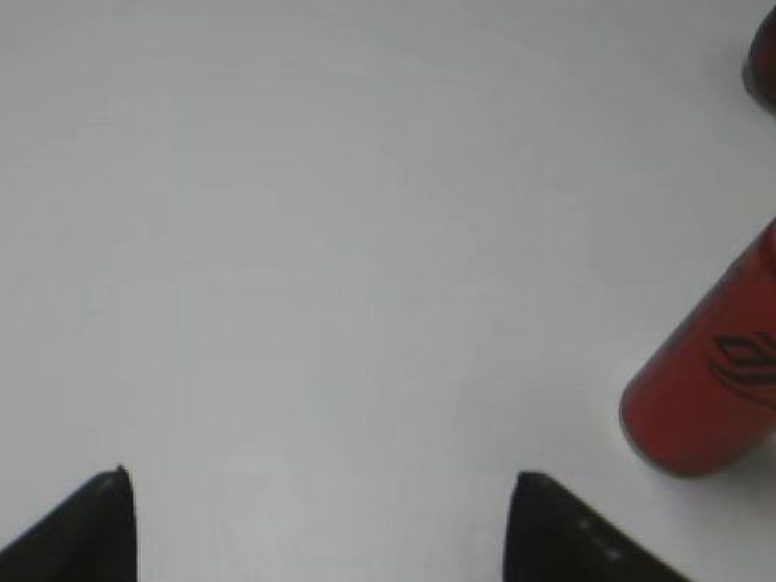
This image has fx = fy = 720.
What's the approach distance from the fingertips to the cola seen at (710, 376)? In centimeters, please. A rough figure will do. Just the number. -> 14
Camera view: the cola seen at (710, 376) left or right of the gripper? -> right
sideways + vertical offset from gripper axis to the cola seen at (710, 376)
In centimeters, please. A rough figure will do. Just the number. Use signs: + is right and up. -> [14, -3]
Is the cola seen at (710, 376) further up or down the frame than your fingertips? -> up
